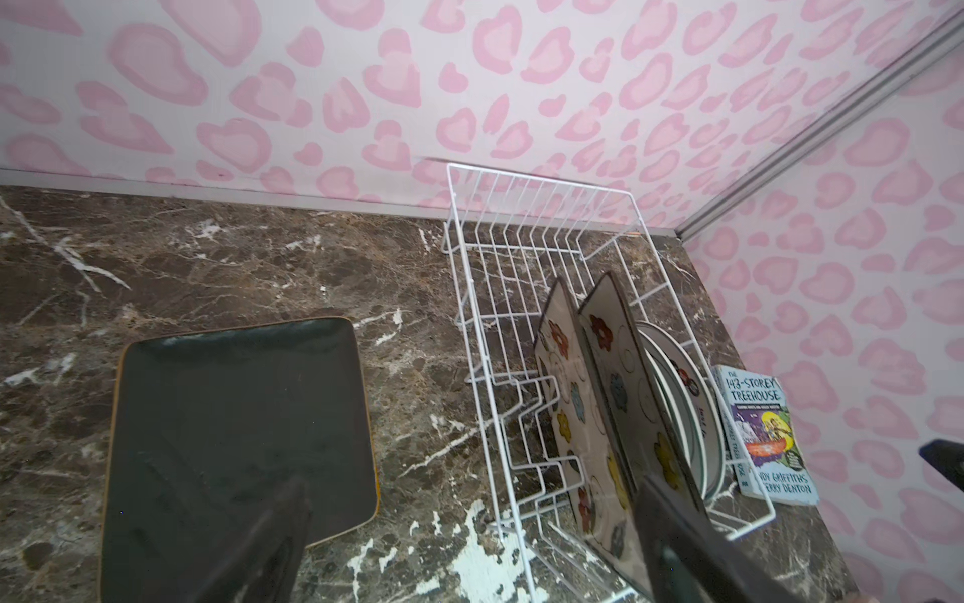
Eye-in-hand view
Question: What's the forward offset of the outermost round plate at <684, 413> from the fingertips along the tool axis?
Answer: About 17.1 cm.

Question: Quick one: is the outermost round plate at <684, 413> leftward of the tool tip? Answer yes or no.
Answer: No.

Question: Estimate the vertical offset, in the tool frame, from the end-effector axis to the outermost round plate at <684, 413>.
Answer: Down 13.9 cm.

